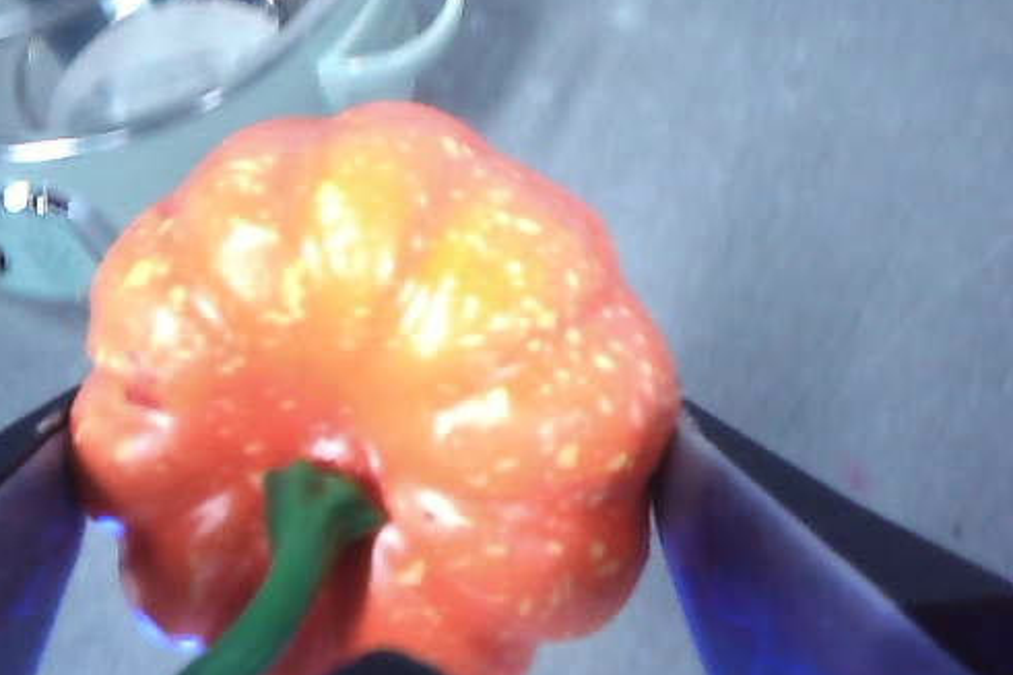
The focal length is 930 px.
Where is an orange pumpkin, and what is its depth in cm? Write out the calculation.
Location: (384, 382)
Opposite edges: (115, 245), (632, 586)
Size in pixels = √((632 - 115)² + (586 - 245)²) = 619 px
Actual size ≈ 7.0 cm
Distance = focal length · actual size / size in pixels = 930 · 7.0 / 619 = 10.5 cm
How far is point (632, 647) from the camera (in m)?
0.055
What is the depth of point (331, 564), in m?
0.100
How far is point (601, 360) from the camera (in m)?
0.099
